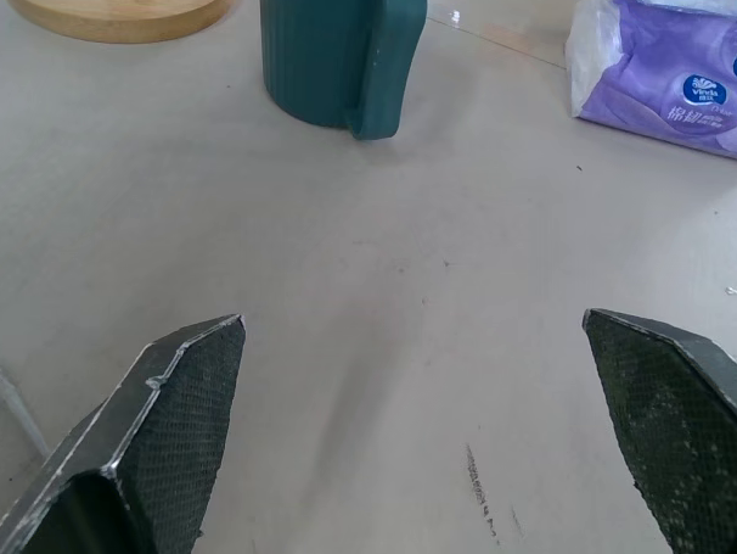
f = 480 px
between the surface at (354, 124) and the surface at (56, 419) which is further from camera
the surface at (354, 124)
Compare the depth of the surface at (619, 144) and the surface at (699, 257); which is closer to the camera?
the surface at (699, 257)
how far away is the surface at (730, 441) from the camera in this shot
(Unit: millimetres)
around 61 mm
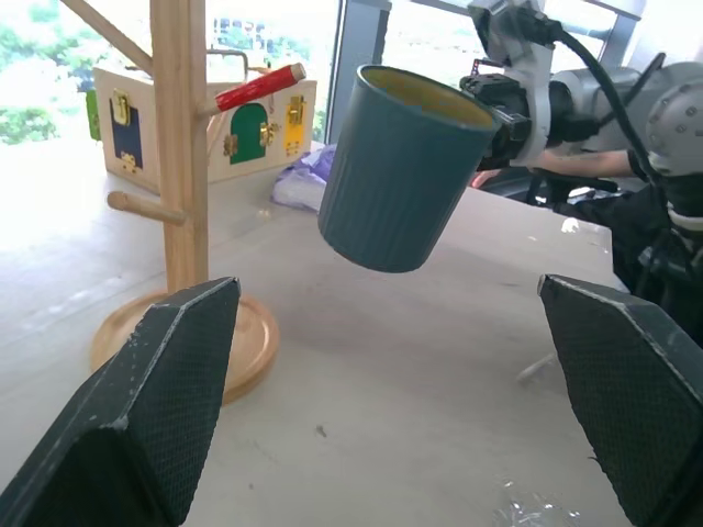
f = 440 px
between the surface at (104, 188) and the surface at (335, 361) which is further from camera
the surface at (104, 188)
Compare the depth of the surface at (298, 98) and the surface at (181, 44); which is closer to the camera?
the surface at (181, 44)
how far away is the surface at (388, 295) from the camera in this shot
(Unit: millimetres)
around 394 mm
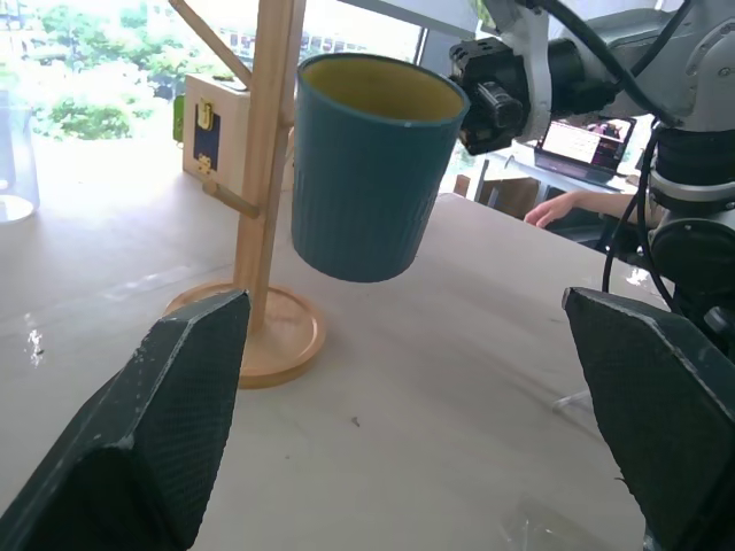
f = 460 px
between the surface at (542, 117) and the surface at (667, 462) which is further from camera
the surface at (542, 117)
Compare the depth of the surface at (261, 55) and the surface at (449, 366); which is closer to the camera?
the surface at (261, 55)
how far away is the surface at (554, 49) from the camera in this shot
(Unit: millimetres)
around 277 mm
